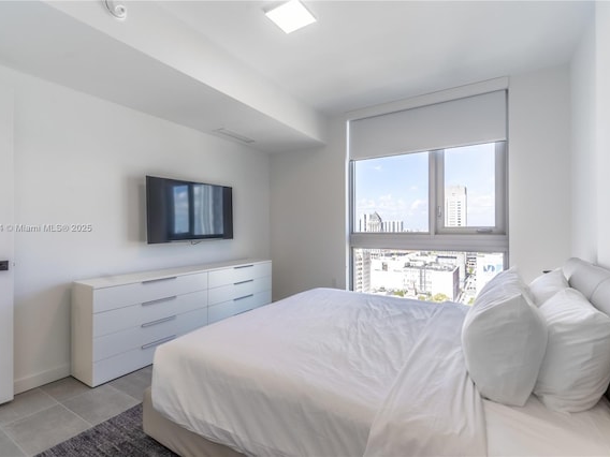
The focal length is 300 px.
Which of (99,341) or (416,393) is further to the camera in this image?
(99,341)

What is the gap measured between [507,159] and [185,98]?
3121 mm

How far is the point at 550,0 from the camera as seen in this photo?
2023 millimetres

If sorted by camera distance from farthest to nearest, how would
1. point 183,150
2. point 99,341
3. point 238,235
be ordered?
point 238,235, point 183,150, point 99,341

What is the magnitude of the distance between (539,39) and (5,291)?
14.2ft

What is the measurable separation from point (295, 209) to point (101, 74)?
265 centimetres

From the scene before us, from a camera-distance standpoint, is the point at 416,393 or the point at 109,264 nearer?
the point at 416,393

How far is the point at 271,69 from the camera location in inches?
110

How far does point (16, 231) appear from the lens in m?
2.12

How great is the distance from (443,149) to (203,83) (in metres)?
2.59

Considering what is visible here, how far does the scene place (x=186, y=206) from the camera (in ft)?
10.5

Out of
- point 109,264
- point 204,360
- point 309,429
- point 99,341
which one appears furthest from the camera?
point 109,264

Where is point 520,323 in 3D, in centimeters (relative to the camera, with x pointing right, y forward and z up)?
(71, 102, -32)

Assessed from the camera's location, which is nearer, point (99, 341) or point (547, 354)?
point (547, 354)

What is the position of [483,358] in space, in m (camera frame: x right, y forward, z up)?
(0.62, 1.07, -0.46)

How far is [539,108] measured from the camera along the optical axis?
289 centimetres

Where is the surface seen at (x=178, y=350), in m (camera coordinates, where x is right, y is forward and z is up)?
(-0.61, 1.44, -0.59)

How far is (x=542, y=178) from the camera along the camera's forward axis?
2.89 metres

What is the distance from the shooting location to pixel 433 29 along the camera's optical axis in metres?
2.28

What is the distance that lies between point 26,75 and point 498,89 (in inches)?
161

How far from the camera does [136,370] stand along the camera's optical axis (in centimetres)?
245

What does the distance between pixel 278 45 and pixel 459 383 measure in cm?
255

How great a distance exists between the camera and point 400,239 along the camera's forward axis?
3.65 meters
